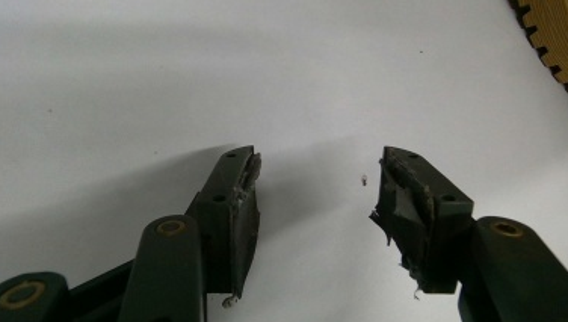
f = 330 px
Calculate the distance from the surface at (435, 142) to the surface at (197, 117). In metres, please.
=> It's about 0.126m.
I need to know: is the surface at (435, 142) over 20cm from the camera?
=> No
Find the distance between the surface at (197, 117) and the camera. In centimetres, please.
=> That's 11.5cm.
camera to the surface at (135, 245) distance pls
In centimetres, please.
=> I'd say 8.8cm.
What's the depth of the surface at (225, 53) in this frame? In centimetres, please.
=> Approximately 12.5cm.
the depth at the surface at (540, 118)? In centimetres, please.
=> Its depth is about 23.5cm.
